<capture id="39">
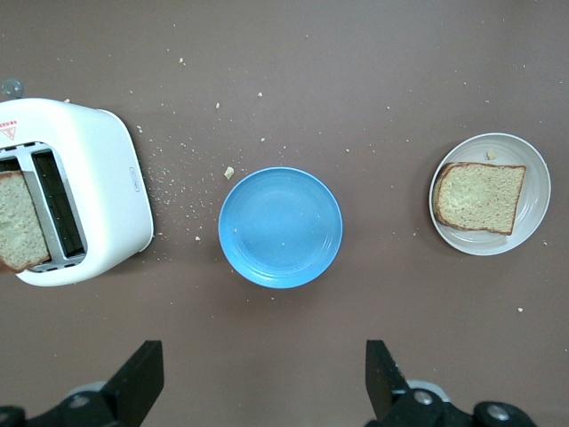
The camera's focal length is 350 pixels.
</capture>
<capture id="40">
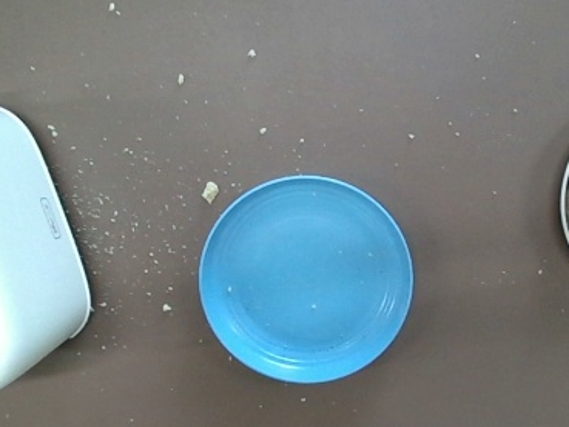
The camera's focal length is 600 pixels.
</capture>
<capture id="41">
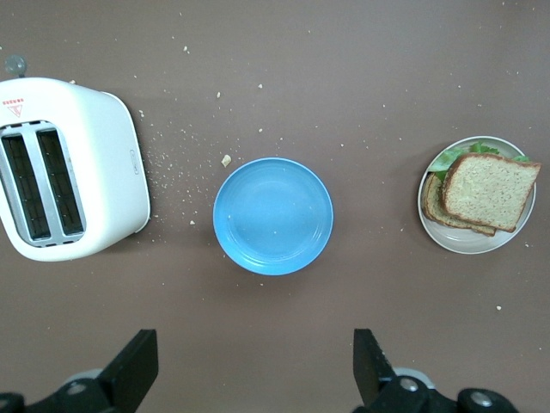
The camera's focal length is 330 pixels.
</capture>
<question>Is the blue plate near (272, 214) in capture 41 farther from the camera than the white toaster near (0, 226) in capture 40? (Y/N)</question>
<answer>Y.</answer>
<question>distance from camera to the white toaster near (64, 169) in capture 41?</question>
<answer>41.7 cm.</answer>
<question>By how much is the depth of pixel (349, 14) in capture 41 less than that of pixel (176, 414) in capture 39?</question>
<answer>11.2 cm.</answer>
